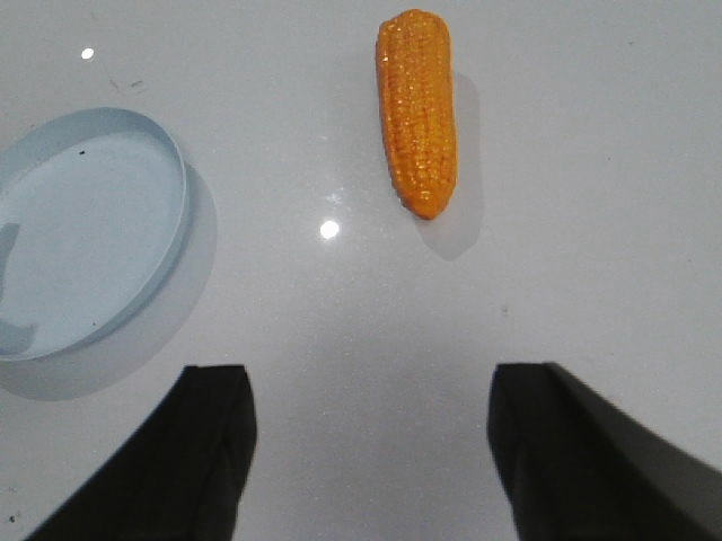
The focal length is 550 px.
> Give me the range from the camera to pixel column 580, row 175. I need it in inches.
12.2
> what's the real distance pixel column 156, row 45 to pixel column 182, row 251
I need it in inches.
7.7
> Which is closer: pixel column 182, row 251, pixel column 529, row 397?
pixel column 529, row 397
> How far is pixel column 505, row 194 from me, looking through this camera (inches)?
12.4
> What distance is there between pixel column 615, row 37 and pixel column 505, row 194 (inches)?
5.0
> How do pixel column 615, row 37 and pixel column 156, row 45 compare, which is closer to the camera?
pixel column 615, row 37
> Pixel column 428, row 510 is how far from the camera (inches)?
10.1
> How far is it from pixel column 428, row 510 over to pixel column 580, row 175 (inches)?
7.6
